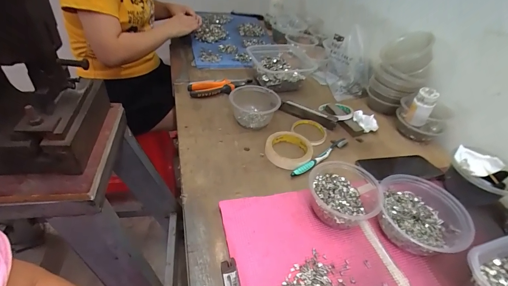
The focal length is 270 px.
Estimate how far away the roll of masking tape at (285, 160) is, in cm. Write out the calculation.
Edges: (264, 150), (313, 150)
Actual size across the line of sight ≈ 10.2 cm
Size in the image = 313 − 264 = 49 px
Depth = focal length × actual size / size in the image = 270 × 10.2 / 49 = 56.2 cm
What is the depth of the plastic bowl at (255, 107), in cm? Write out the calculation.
Edges: (229, 101), (281, 101)
Actual size across the line of sight ≈ 12.3 cm
Size in the image = 281 − 229 = 52 px
Depth = focal length × actual size / size in the image = 270 × 12.3 / 52 = 63.9 cm
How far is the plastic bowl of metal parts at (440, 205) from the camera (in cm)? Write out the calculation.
Edges: (377, 216), (471, 217)
Actual size across the line of sight ≈ 15.0 cm
Size in the image = √((471 − 377)² + (217 − 216)²) = 94 px
Depth = focal length × actual size / size in the image = 270 × 15.0 / 94 = 43.1 cm
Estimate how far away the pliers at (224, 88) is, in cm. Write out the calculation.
Edges: (187, 90), (253, 80)
Actual size across the line of sight ≈ 18.0 cm
Size in the image = √((253 − 187)² + (90 − 80)²) = 67 px
Depth = focal length × actual size / size in the image = 270 × 18.0 / 67 = 72.5 cm
